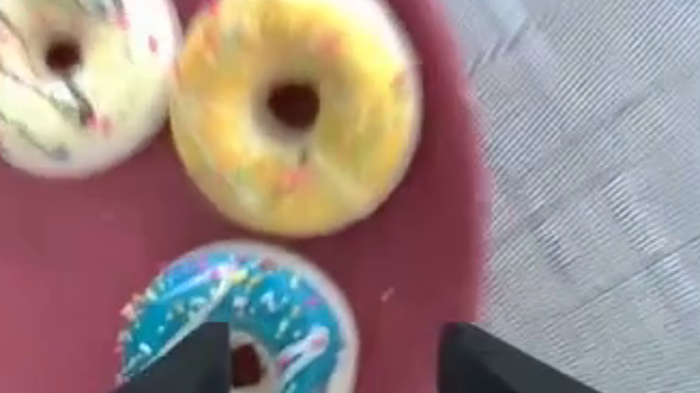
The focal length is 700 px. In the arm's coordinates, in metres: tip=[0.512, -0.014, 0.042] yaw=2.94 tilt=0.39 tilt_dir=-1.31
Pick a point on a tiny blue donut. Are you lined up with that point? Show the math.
Tiny blue donut: pixel (239, 284)
Spot straight below the gripper: (364, 340)
Offset right in the picture ~ -0.023 m
Offset up in the picture ~ 0.011 m
Picture right, in the arm's axes = (cos(yaw), sin(yaw)) = (cos(2.94), sin(2.94)) = (-0.980, 0.200)
Picture up, in the arm's axes = (-sin(yaw), cos(yaw)) = (-0.200, -0.980)
Move = offset right * picture right + offset up * picture up = -0.023 * (-0.980, 0.200) + 0.011 * (-0.200, -0.980) = (0.020, -0.015) m
New position = tip + move = (0.512, -0.014) + (0.020, -0.015) = (0.532, -0.029) m
Distance to move = sqrt(0.020**2 + (-0.015)**2) = 0.025 m
Lined up (within 0.02 m)? 0.025 >= 0.02, so no
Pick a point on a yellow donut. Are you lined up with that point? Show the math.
Yellow donut: pixel (297, 26)
Spot straight below the gripper: (364, 340)
Offset right in the picture ~ -0.011 m
Offset up in the picture ~ 0.057 m
Picture right, in the arm's axes = (cos(yaw), sin(yaw)) = (cos(2.94), sin(2.94)) = (-0.980, 0.200)
Picture up, in the arm's axes = (-sin(yaw), cos(yaw)) = (-0.200, -0.980)
Move = offset right * picture right + offset up * picture up = -0.011 * (-0.980, 0.200) + 0.057 * (-0.200, -0.980) = (-0.001, -0.058) m
New position = tip + move = (0.512, -0.014) + (-0.001, -0.058) = (0.511, -0.072) m
Distance to move = sqrt((-0.001)**2 + (-0.058)**2) = 0.058 m
Lined up (within 0.02 m)? 0.058 >= 0.02, so no
